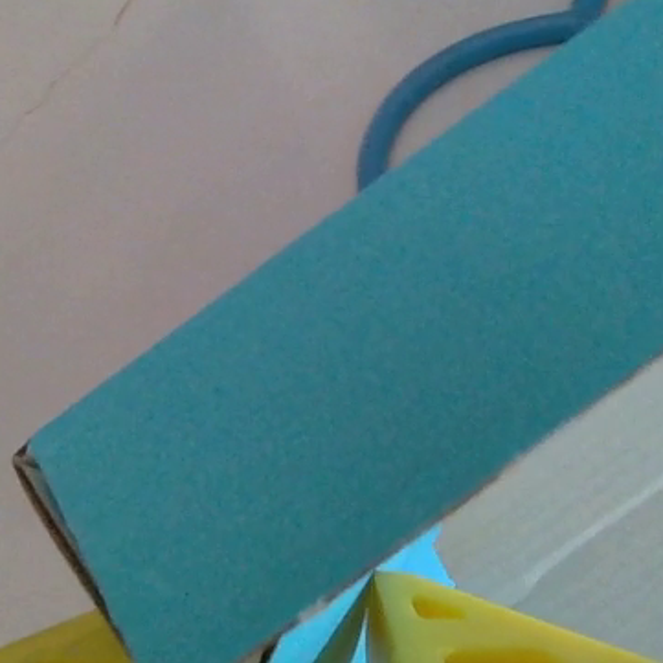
L/R offset from the fingertips to the looped blue tube @ (535, 32): Right 7cm
the paper box @ (597, 215) left/right of gripper: Right
the paper box @ (597, 215) up/down offset (gripper frame): Up 6cm
Vertical direction from the gripper axis to the looped blue tube @ (535, 32) in wrist view: Up
